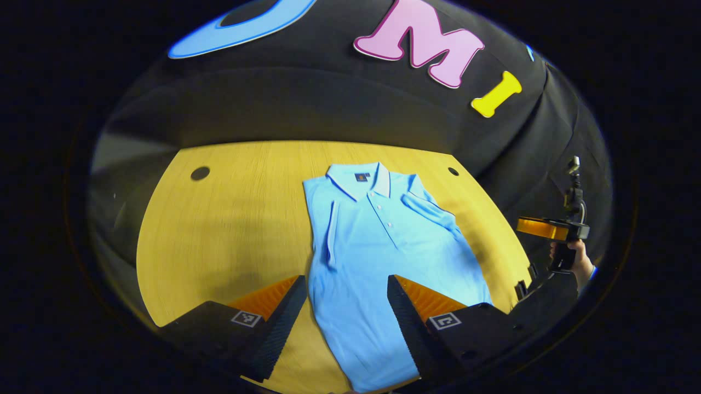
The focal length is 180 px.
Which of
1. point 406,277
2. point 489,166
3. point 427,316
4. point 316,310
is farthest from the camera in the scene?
point 489,166

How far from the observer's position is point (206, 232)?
22.5cm

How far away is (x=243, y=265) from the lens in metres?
0.215

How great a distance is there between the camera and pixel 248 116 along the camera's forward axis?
12.52 inches

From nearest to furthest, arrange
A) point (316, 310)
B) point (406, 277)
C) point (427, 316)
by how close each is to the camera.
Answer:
point (427, 316) < point (316, 310) < point (406, 277)

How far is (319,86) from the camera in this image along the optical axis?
11.57 inches

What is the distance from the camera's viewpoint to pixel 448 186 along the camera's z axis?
540 mm

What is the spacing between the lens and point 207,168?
1.055 ft

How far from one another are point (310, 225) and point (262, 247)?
95 millimetres

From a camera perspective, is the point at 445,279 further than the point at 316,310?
Yes

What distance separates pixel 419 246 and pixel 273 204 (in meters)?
0.301

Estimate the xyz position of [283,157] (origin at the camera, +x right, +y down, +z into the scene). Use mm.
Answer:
(-182, -128, 421)

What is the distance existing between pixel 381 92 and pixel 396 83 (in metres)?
0.045

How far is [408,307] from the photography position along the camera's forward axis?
0.281 ft

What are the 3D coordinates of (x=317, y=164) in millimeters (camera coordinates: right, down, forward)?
(-93, -105, 436)

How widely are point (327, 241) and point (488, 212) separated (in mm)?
592

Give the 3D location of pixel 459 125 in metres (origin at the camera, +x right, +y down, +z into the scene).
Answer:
(0.387, -0.317, 0.511)

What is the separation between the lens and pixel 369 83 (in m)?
0.307

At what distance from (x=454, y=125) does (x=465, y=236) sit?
1.440ft

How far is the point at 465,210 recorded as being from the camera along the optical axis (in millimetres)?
473

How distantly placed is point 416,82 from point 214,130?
522 millimetres

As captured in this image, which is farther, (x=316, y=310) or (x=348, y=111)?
(x=348, y=111)
